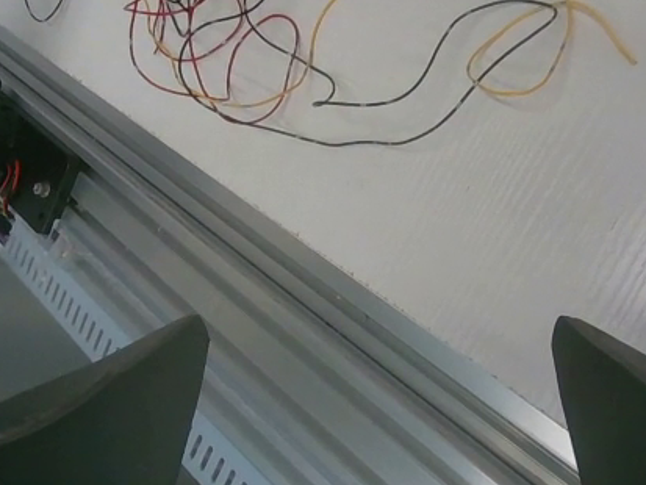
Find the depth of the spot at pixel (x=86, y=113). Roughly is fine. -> about 49 cm
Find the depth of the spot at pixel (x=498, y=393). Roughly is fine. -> about 28 cm
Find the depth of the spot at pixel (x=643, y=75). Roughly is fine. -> about 26 cm
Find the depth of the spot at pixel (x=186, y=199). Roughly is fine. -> about 42 cm
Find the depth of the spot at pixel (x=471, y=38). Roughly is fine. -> about 31 cm
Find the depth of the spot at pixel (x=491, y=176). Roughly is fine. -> about 29 cm
